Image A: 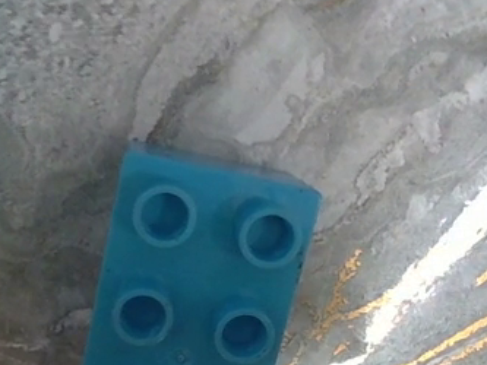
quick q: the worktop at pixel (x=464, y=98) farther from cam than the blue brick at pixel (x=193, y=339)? Yes.
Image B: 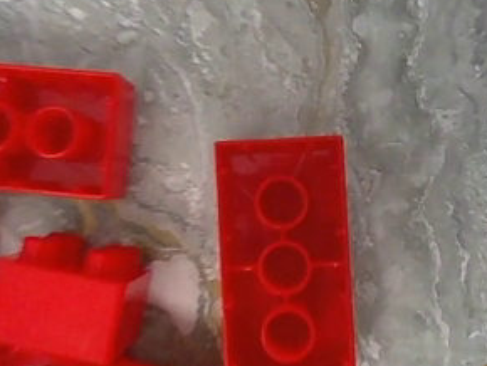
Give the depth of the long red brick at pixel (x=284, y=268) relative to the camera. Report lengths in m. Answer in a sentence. The long red brick at pixel (x=284, y=268) appears at a camera distance of 0.161 m.
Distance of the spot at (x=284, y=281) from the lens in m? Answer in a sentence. Seen from the camera, the spot at (x=284, y=281) lies at a depth of 0.161 m.
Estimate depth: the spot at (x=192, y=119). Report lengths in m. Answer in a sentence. Seen from the camera, the spot at (x=192, y=119) lies at a depth of 0.185 m.
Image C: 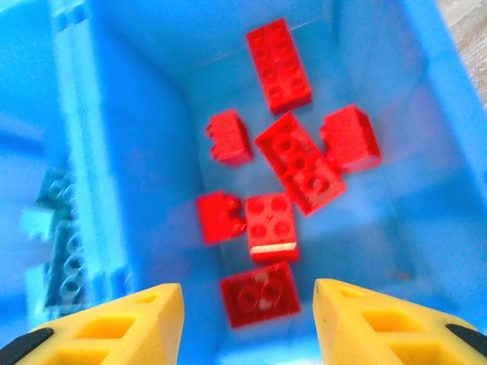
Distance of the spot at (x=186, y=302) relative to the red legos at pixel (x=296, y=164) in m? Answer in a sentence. A straight line from the red legos at pixel (x=296, y=164) to the spot at (x=186, y=302) would be 0.107 m long.
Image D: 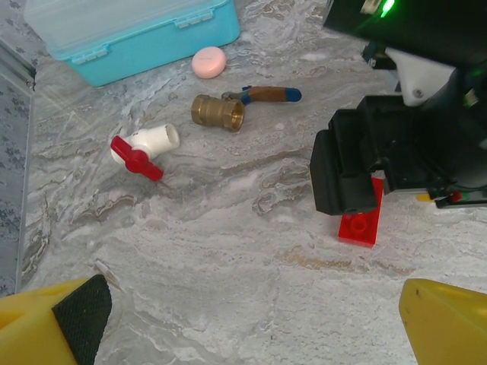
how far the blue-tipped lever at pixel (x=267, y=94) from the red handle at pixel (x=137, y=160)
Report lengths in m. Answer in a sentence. A string stretched from the blue-tipped lever at pixel (x=267, y=94) to the red handle at pixel (x=137, y=160) would measure 0.174 m.
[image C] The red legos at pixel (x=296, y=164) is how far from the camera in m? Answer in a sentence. The depth of the red legos at pixel (x=296, y=164) is 0.197 m.
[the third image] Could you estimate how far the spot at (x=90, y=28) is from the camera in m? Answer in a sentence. Seen from the camera, the spot at (x=90, y=28) lies at a depth of 0.146 m.
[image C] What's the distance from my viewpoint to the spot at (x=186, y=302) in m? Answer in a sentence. The distance from the camera to the spot at (x=186, y=302) is 0.156 m.
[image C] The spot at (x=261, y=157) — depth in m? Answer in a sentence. The distance between the lens and the spot at (x=261, y=157) is 0.225 m.
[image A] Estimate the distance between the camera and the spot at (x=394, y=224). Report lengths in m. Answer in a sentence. The spot at (x=394, y=224) appears at a camera distance of 0.114 m.
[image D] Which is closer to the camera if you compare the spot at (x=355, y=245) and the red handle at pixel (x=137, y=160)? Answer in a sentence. Of the two, the spot at (x=355, y=245) and the red handle at pixel (x=137, y=160), the one nearest the camera is the spot at (x=355, y=245).
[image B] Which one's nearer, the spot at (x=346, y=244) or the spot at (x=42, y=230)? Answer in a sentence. The spot at (x=346, y=244) and the spot at (x=42, y=230) differ in depth, and the closer of them is the spot at (x=346, y=244).
